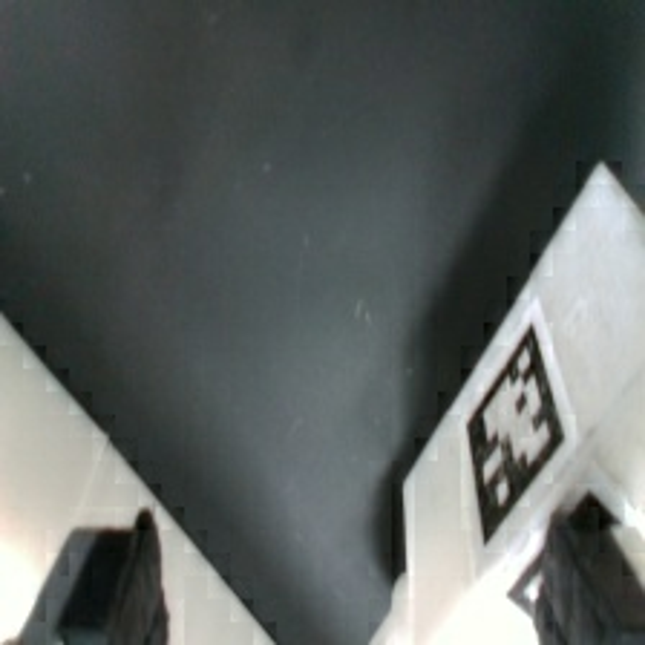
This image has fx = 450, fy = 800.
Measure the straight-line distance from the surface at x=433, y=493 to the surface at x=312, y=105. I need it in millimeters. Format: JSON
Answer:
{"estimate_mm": 58}
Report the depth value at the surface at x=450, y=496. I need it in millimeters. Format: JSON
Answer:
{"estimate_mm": 103}
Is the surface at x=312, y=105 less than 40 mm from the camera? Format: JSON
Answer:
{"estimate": false}
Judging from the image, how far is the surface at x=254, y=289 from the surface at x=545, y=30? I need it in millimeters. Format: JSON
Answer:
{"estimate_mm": 66}
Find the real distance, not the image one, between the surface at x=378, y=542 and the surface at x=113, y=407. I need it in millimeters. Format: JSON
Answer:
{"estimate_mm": 75}
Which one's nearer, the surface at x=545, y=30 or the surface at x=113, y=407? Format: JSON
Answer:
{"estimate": "surface at x=545, y=30"}
